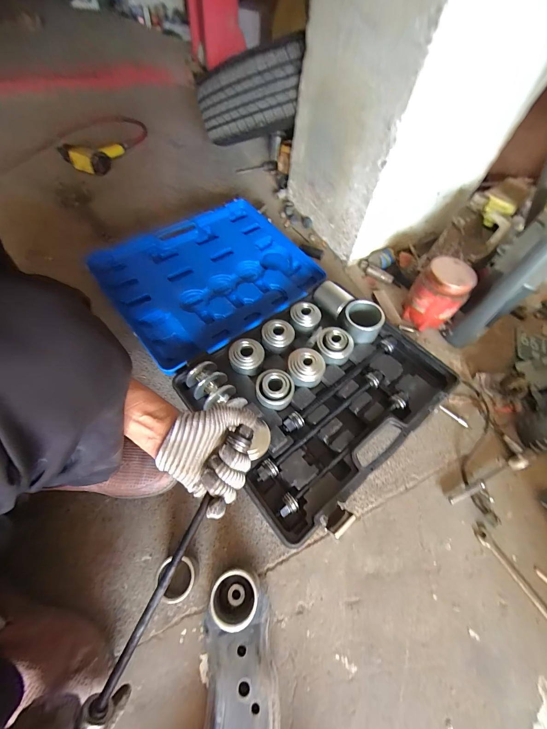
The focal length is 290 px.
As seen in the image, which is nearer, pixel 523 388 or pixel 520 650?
pixel 520 650

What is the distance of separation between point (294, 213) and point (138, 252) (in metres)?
0.540

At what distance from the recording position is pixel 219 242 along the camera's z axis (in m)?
0.831

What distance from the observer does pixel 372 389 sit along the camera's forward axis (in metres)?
0.624

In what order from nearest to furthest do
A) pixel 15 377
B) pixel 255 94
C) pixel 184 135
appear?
pixel 15 377 → pixel 255 94 → pixel 184 135

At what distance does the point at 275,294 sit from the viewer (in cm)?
76.0

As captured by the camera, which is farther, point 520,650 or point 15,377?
point 520,650

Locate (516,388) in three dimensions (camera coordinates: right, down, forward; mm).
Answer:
(557, 54, 658)

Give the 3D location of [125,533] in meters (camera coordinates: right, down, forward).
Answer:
(-0.257, 0.292, 0.497)

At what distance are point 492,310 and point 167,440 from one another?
0.717m

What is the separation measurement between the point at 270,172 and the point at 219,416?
1086 mm

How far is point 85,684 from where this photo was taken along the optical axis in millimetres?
367

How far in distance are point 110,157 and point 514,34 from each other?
1140 mm

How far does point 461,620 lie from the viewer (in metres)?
0.465

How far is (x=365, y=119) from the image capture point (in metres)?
0.634

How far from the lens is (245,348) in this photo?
2.023 feet

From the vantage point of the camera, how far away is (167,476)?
0.513m

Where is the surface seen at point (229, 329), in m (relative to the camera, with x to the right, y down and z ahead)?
(-0.108, -0.086, 0.709)

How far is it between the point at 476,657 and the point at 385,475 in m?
0.279

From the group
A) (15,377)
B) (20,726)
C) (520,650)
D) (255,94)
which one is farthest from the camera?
(255,94)

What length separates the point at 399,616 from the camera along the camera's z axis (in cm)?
46.1

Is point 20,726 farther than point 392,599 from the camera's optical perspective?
No

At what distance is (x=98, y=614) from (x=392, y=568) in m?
0.476
